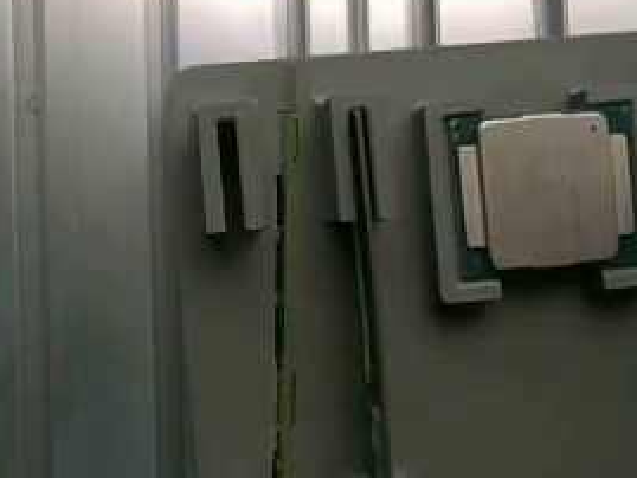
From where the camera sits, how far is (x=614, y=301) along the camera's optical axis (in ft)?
0.943

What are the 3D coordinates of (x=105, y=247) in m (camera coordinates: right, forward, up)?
(-0.064, 0.276, -0.002)

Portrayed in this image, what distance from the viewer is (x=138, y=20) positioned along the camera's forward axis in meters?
0.277

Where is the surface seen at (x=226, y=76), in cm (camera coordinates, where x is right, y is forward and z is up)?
(-2.8, 27.5, 4.8)

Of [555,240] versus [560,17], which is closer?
[555,240]

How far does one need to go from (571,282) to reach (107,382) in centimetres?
14.1

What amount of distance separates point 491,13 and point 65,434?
0.182m

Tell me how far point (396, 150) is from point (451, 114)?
0.019m

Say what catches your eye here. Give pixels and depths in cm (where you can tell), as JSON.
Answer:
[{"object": "ram", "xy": [287, 334]}, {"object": "CPU", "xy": [548, 190], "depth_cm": 27.1}, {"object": "grey holder", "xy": [524, 457], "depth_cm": 28.5}]

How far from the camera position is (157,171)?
0.278 metres

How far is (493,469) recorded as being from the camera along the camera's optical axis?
0.283m

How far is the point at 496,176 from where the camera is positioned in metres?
0.269

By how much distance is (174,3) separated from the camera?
0.279 meters

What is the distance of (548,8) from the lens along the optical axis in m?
0.294

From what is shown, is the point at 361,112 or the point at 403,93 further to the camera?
the point at 403,93

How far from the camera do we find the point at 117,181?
27.6cm

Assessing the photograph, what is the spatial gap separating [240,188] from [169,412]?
73mm
